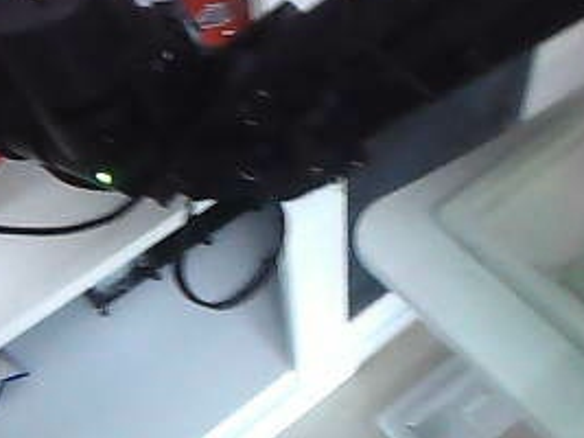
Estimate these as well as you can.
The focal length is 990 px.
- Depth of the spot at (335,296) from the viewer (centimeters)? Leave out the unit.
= 104.9
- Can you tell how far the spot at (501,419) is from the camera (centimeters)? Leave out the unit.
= 118.3
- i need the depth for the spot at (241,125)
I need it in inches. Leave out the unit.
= 15.6
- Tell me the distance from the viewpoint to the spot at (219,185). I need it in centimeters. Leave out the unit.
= 41.2
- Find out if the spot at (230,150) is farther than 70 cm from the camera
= No
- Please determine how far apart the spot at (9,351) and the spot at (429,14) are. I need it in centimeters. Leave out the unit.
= 95.4
